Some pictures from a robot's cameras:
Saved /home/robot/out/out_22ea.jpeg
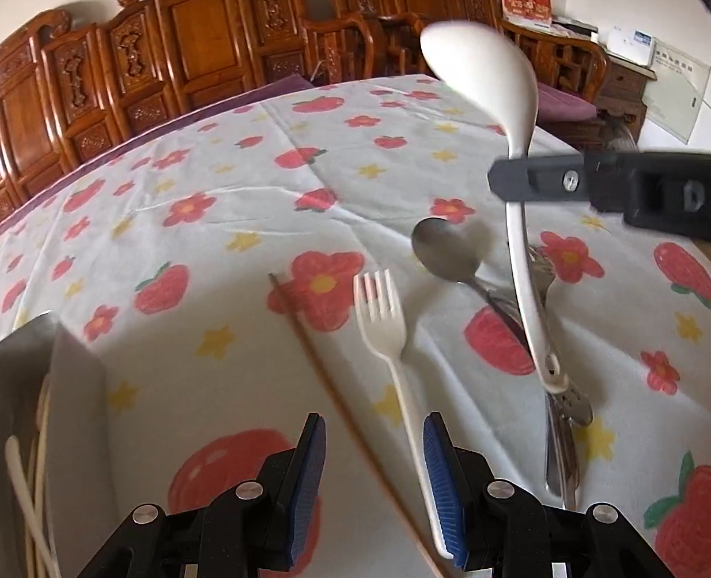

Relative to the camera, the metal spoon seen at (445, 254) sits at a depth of two hundred twenty millimetres.
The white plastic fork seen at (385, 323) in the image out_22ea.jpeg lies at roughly two hundred millimetres from the camera.
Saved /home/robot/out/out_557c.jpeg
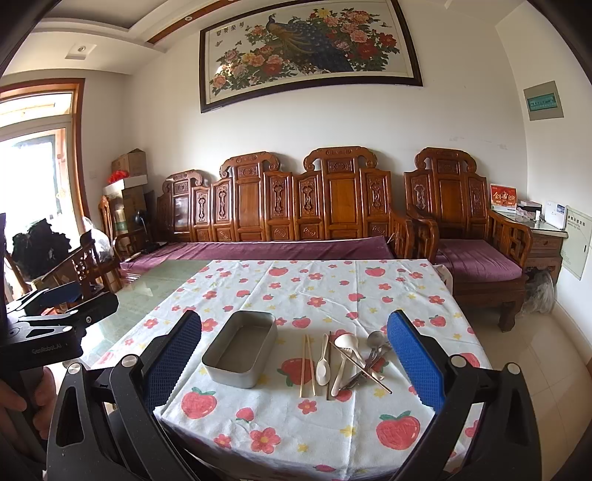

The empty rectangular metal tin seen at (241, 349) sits five hundred sixteen millimetres from the camera.
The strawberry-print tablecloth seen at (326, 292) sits seven hundred thirty-six millimetres from the camera.
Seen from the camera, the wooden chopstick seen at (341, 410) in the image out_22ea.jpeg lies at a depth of one hundred sixty-six millimetres.
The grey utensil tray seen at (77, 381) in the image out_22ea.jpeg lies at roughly one hundred fifty-one millimetres from the camera.
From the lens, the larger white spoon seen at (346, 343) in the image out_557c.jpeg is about four hundred eighty millimetres away.
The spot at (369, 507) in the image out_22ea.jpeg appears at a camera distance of one hundred thirty-three millimetres.
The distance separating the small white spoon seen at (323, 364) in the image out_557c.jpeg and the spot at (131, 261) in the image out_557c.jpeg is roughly one thousand seven hundred fifty-eight millimetres.
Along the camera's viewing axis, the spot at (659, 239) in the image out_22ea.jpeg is two hundred forty-seven millimetres out.
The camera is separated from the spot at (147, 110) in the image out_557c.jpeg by one thousand seven hundred twenty-four millimetres.
